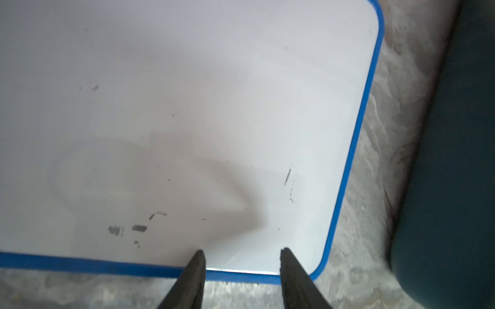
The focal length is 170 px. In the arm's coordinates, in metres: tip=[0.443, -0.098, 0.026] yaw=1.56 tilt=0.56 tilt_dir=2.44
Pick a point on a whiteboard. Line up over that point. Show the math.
Whiteboard: pixel (187, 107)
Spot straight below the gripper: (235, 244)
Error right in the image ≈ -0.027 m
Error up in the image ≈ 0.077 m
Image right, in the arm's axes = (cos(yaw), sin(yaw)) = (cos(1.56), sin(1.56)) = (0.011, 1.000)
Image up, in the arm's axes = (-sin(yaw), cos(yaw)) = (-1.000, 0.011)
Move = error right × image right + error up × image up = -0.027 × (0.011, 1.000) + 0.077 × (-1.000, 0.011) = (-0.077, -0.026) m
Target = tip + move = (0.443, -0.098) + (-0.077, -0.026) = (0.366, -0.124) m
Length of the move = √((-0.077)² + (-0.026)²) = 0.081 m
Lined up already (within 0.02 m)? 0.081 ≥ 0.02, so no
